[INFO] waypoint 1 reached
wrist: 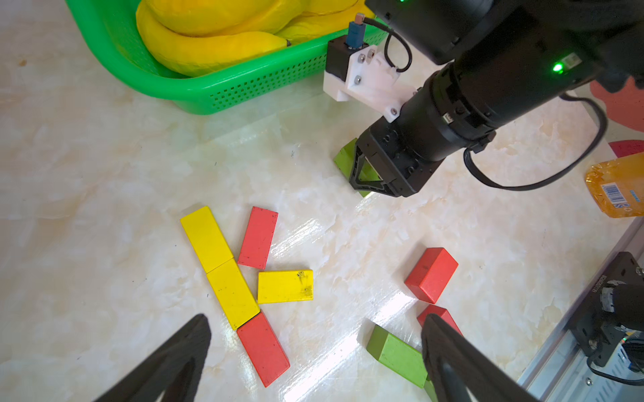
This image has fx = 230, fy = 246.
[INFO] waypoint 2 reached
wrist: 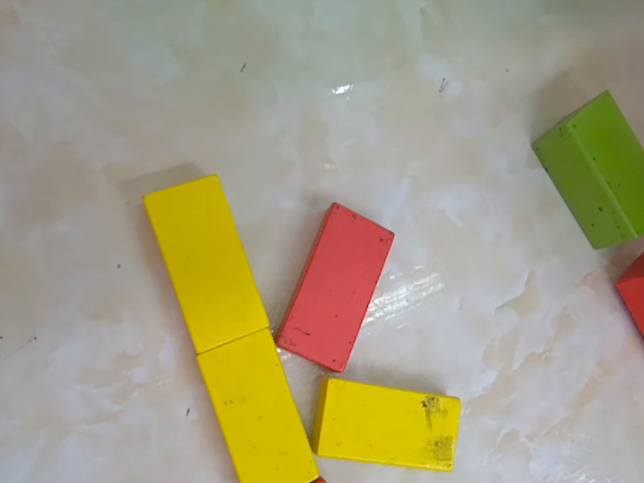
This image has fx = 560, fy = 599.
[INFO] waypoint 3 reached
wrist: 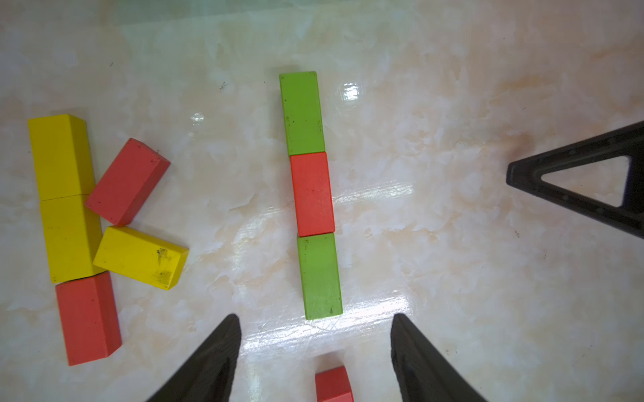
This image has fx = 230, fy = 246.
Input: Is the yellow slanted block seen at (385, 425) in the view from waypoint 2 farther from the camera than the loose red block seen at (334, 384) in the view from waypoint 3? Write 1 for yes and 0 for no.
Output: 1
